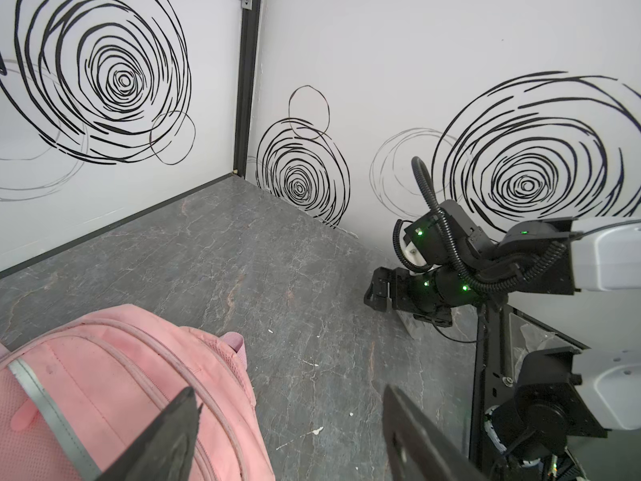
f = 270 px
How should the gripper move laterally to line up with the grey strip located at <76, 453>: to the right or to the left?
left
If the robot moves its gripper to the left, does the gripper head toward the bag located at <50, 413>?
yes
